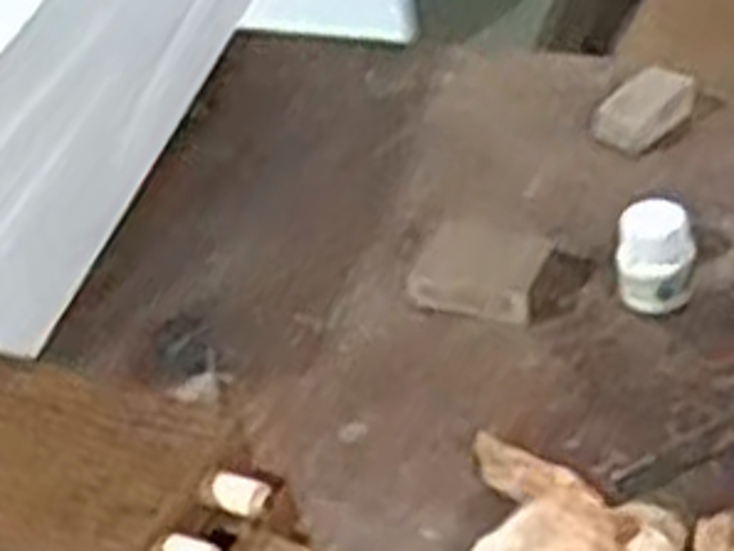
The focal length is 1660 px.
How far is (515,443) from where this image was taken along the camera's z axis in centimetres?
79.1

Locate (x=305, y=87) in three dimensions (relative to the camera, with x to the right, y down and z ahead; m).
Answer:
(-0.041, -0.126, 1.108)

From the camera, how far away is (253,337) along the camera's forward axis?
34.52 inches

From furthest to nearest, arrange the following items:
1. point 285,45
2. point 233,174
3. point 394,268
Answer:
point 285,45, point 233,174, point 394,268

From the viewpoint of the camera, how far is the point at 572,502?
2.320 ft

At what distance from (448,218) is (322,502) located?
226 mm

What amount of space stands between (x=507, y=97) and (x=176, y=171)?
21.2cm

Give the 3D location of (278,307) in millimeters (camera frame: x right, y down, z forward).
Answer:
(-48, 17, 902)

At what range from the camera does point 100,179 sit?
1007 mm

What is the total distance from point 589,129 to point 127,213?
0.29 meters

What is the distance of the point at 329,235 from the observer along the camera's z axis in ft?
3.12

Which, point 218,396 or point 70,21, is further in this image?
point 70,21

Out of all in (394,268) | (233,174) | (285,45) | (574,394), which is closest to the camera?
(574,394)

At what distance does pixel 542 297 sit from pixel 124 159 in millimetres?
291

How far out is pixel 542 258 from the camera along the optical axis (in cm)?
89.0

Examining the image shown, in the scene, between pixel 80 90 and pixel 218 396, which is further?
pixel 80 90

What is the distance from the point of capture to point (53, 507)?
37.7 centimetres

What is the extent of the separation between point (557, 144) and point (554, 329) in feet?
0.56

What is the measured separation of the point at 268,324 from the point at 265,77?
0.29 meters

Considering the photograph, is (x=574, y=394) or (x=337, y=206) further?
(x=337, y=206)

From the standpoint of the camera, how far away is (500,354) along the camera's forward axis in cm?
86.1

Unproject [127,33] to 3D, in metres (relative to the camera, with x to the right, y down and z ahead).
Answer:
(-0.145, -0.147, 1.003)

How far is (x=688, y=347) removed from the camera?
839mm
